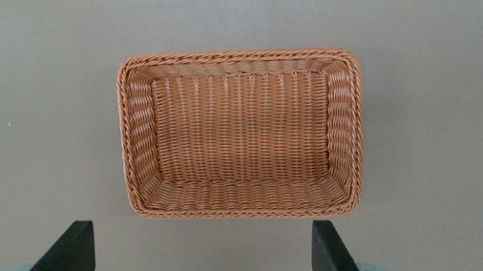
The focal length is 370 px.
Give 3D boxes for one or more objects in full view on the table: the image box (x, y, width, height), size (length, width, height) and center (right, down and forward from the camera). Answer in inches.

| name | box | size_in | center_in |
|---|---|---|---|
| brown wicker basket | [118, 49, 244, 169] | [13.2, 9.4, 2.5] | [-0.1, -0.3, 22.0] |

